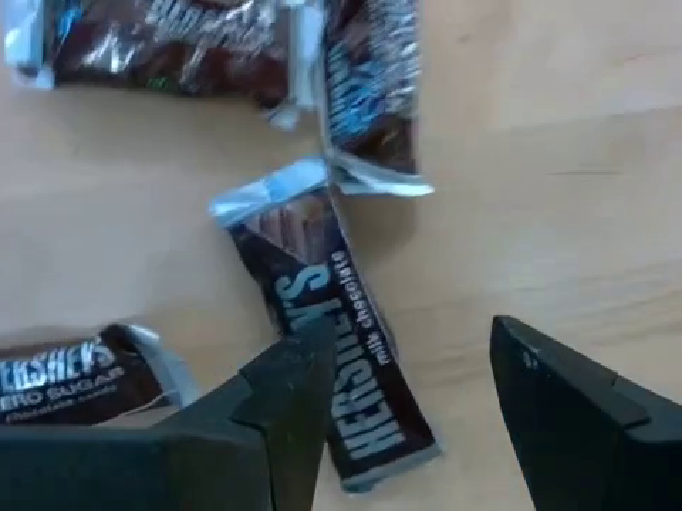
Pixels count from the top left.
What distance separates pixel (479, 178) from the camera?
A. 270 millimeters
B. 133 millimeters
B. 133 millimeters
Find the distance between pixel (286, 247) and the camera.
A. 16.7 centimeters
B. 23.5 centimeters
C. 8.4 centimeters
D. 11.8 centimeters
D. 11.8 centimeters
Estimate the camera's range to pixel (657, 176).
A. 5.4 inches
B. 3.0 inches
A. 5.4 inches
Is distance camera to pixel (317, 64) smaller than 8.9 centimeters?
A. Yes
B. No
B. No
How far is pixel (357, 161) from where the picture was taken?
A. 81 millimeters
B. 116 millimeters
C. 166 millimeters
B. 116 millimeters
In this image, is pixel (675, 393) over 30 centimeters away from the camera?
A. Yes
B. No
B. No
